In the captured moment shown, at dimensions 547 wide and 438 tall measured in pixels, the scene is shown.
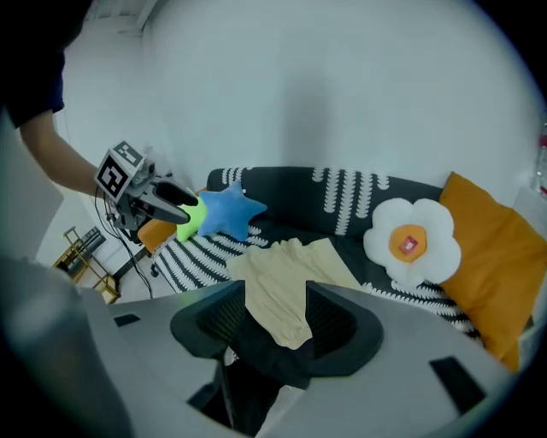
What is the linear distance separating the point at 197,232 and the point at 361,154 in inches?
35.82

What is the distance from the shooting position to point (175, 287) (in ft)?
1.46

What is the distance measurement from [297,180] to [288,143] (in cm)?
18.4

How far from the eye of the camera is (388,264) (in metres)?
0.35

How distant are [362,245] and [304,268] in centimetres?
28.0

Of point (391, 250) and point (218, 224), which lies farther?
point (218, 224)

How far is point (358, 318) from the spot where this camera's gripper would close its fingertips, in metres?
0.08

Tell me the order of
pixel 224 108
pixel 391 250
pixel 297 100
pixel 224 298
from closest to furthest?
pixel 224 298 → pixel 391 250 → pixel 297 100 → pixel 224 108

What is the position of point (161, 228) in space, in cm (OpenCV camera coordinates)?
(-68.6, 6.8, 63.3)

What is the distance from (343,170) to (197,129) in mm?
987

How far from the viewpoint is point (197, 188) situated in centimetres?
115.7

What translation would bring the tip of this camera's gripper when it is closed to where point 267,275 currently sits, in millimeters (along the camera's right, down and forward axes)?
(-18, 150, 320)

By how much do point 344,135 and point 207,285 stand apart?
788 millimetres

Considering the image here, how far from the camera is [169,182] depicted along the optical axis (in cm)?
22.6

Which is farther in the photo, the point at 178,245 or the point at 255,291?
the point at 178,245

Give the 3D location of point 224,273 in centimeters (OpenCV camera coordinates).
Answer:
(-19.9, 21.8, 46.3)

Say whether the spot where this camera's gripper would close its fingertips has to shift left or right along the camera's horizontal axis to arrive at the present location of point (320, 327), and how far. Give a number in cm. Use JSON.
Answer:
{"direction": "right", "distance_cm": 4.2}

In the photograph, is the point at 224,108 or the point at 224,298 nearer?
the point at 224,298

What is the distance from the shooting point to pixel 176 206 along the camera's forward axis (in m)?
0.20

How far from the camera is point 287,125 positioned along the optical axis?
501mm

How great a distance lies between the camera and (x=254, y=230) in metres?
0.66

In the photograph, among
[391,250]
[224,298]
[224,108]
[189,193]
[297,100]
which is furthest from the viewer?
[224,108]

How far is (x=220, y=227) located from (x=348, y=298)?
0.61 meters

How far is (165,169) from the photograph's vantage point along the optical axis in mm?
869

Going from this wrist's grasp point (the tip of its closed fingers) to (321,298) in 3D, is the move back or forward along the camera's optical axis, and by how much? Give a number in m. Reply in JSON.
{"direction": "back", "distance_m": 0.026}

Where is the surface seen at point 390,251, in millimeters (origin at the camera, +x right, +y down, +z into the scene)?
(402, 120, 354)

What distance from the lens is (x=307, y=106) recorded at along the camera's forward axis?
419 mm
